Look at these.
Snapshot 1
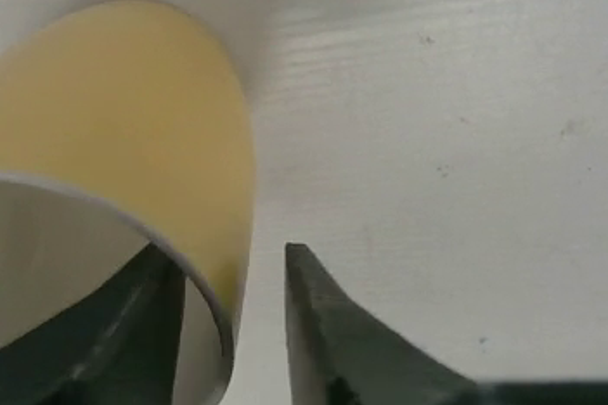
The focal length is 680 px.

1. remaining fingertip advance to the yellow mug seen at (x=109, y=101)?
Around 13 millimeters.
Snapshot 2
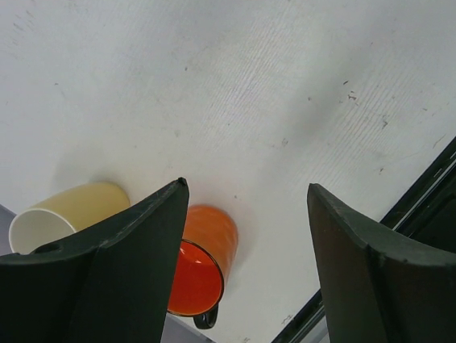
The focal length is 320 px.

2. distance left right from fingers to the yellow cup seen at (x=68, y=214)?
Left: 172 millimeters.
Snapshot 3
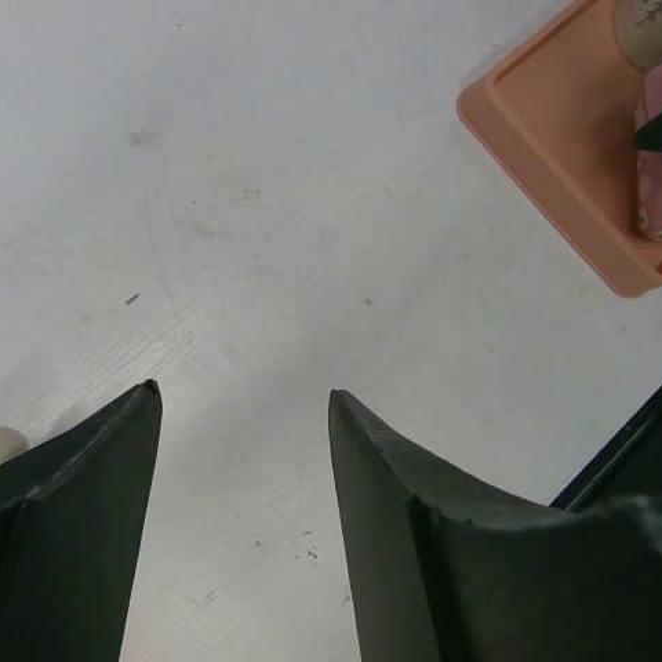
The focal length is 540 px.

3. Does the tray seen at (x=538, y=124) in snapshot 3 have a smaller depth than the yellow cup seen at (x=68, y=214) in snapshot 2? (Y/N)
N.
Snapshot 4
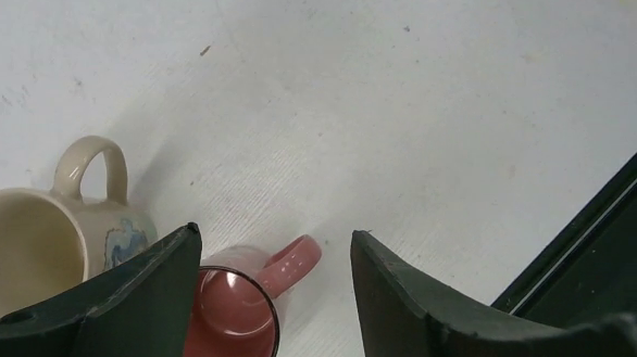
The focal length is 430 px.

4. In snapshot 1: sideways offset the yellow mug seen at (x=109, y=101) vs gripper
Left: 23 millimeters.
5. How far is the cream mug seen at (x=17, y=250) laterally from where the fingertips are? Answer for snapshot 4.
Left: 190 millimeters.
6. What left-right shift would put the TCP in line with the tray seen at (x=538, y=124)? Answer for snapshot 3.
Right: 232 millimeters.
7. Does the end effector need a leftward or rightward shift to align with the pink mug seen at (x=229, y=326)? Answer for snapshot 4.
Left.
